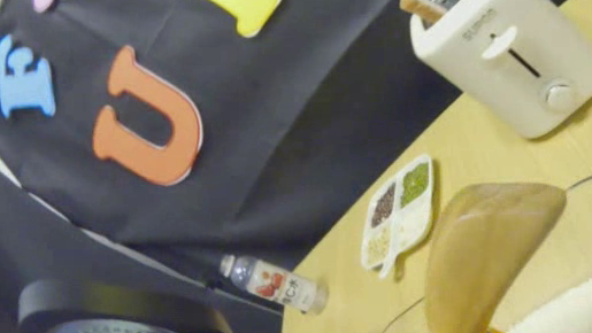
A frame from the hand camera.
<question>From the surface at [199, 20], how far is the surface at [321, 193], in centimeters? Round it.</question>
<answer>Straight line: 50 cm.</answer>
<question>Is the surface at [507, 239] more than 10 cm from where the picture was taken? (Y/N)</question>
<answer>N.</answer>
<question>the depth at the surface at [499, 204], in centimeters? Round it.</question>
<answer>Looks like 7 cm.</answer>
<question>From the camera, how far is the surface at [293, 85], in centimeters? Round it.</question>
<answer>About 71 cm.</answer>
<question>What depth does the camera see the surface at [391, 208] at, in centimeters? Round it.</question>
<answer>Estimated at 53 cm.</answer>
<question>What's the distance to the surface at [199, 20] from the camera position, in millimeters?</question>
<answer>The depth is 697 mm.</answer>
